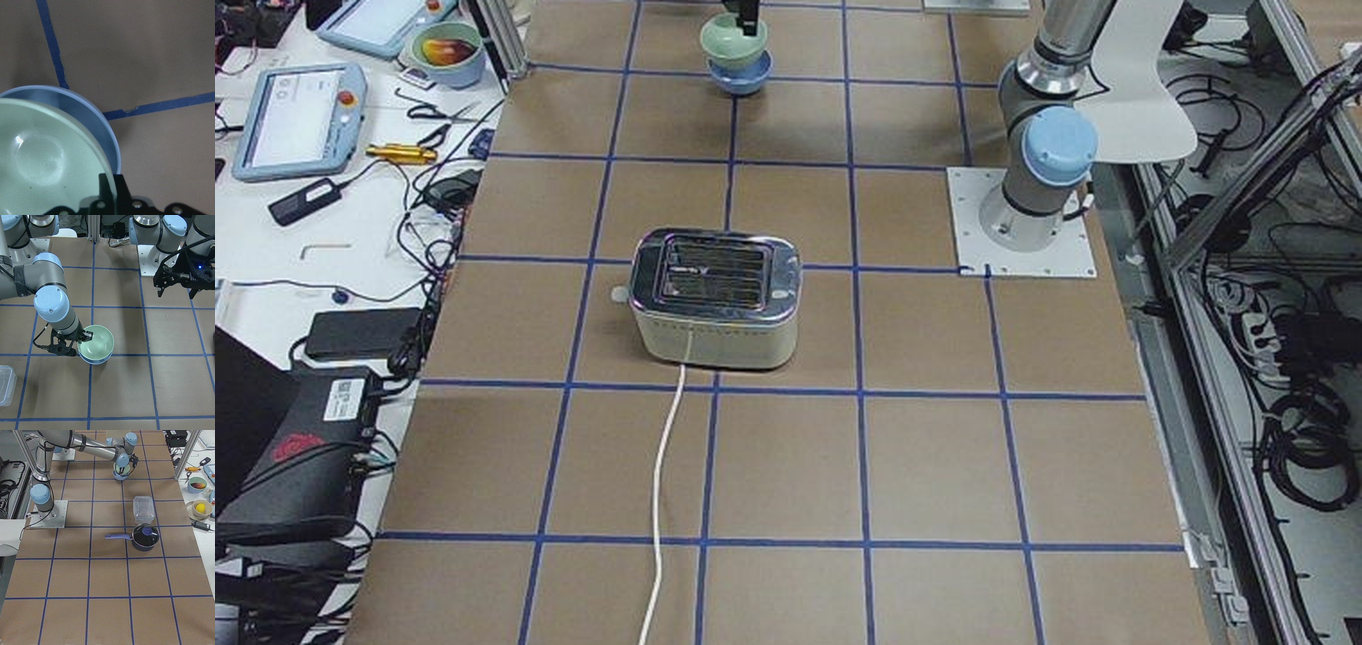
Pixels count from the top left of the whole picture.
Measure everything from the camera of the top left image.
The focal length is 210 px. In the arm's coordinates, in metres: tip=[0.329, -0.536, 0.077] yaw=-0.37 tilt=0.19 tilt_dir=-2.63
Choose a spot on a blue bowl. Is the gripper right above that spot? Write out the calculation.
Blue bowl: pixel (102, 126)
Spot straight below the gripper: (115, 142)
Gap right in the picture ~ -0.012 m
Gap up in the picture ~ 0.026 m
Picture right, in the arm's axes = (cos(yaw), sin(yaw)) = (cos(-0.37), sin(-0.37)) = (0.932, -0.362)
Picture up, in the arm's axes = (-sin(yaw), cos(yaw)) = (0.362, 0.932)
Move = gap right * picture right + gap up * picture up = -0.012 * (0.932, -0.362) + 0.026 * (0.362, 0.932) = (-0.002, 0.029) m
Target = tip + move = (0.329, -0.536) + (-0.002, 0.029) = (0.327, -0.507) m
Distance to move = sqrt((-0.002)**2 + 0.029**2) = 0.029 m
Lined up (within 0.02 m)? 0.029 >= 0.02, so no
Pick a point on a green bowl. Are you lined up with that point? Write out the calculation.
Green bowl: pixel (26, 160)
Spot straight below the gripper: (115, 142)
Gap right in the picture ~ -0.083 m
Gap up in the picture ~ 0.000 m
Picture right, in the arm's axes = (cos(yaw), sin(yaw)) = (cos(-0.37), sin(-0.37)) = (0.932, -0.362)
Picture up, in the arm's axes = (-sin(yaw), cos(yaw)) = (0.362, 0.932)
Move = gap right * picture right + gap up * picture up = -0.083 * (0.932, -0.362) + 0.000 * (0.362, 0.932) = (-0.077, 0.030) m
Target = tip + move = (0.329, -0.536) + (-0.077, 0.030) = (0.252, -0.506) m
Distance to move = sqrt((-0.077)**2 + 0.030**2) = 0.083 m
Lined up (within 0.02 m)? 0.083 >= 0.02, so no
